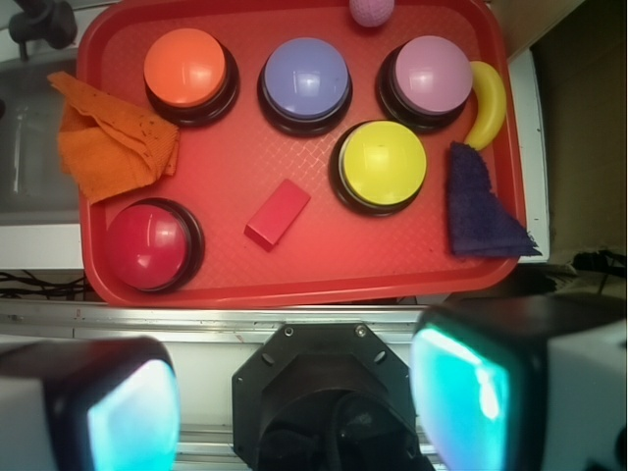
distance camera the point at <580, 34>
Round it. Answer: About 28 centimetres from the camera.
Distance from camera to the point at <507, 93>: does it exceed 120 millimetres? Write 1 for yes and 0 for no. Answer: 1
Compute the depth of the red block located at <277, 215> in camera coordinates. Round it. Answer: That's 28 centimetres.
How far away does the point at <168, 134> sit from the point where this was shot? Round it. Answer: It's about 28 centimetres away.
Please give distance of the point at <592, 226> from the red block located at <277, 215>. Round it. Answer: They're about 30 centimetres apart.
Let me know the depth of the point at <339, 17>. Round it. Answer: Its depth is about 31 centimetres.
